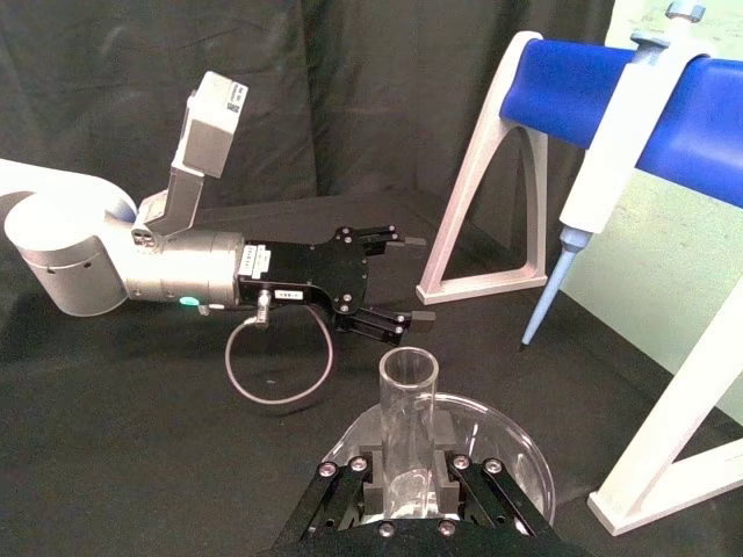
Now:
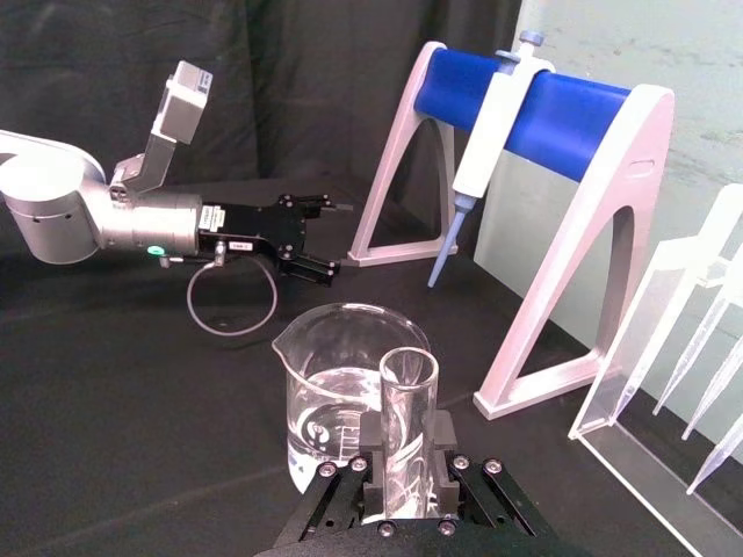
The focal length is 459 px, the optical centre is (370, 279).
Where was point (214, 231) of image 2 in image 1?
[256, 278]
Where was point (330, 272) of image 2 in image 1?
[398, 328]
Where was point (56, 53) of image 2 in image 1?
[107, 74]
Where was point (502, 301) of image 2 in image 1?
[612, 352]
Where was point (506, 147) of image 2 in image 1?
[638, 166]
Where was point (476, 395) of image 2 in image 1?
[593, 496]
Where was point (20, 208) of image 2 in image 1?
[32, 258]
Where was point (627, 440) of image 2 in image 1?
out of view
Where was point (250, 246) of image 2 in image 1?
[300, 295]
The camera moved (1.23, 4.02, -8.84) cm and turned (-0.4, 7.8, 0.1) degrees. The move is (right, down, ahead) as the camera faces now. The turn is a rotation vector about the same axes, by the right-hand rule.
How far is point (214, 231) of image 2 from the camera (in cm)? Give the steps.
In image 1: (256, 278)
Lens distortion: small
Without the rotation = (256, 278) rotated by (0.4, -7.8, -0.1) degrees = (187, 275)
Parallax in y = 275 - 231 = 44 px
Pixels from centre = 275 - 279 = -4 px
Depth = (focal length · move down - pixels from centre · move ahead) / parallax = (459 · 4.02 - (-4) · (-8.84)) / 44 = (1845.18 - 35.36) / 44 = 1809.82 / 44 = 41.1 cm
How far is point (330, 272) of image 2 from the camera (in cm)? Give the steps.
In image 1: (398, 328)
Lens distortion: small
Without the rotation = (398, 328) rotated by (0.4, -7.8, -0.1) degrees = (335, 325)
Parallax in y = 325 - 272 = 53 px
Pixels from centre = 325 - 279 = 46 px
Depth = (focal length · move down - pixels from centre · move ahead) / parallax = (459 · 4.02 - 46 · (-8.84)) / 53 = (1845.18 - (-406.64)) / 53 = 2251.82 / 53 = 42.5 cm
